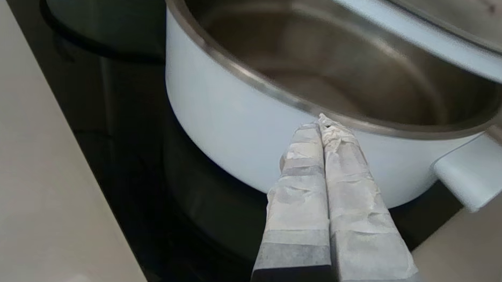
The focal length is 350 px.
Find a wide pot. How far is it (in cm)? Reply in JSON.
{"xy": [278, 58], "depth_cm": 42.1}
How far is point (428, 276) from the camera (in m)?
0.27
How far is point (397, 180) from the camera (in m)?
0.27
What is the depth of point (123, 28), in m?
0.39
